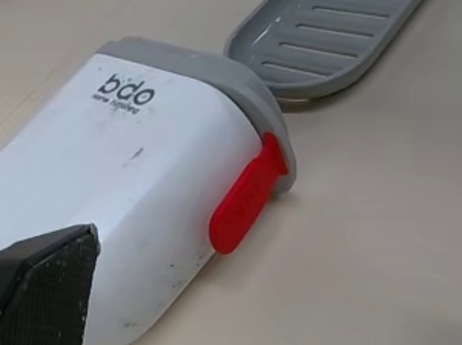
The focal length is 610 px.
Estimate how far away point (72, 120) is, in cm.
16.0
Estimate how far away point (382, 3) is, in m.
0.213
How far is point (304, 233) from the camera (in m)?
0.164
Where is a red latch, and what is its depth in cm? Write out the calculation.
Position in the image: (244, 200)
Endpoints: (215, 248), (280, 146)
Apparent size = √((280 - 215)² + (248 - 146)²) = 121 px
True size ≈ 3.2 cm
Distance from the camera = focal length × true size / apparent size = 610 × 3.2 / 121 = 16.1 cm
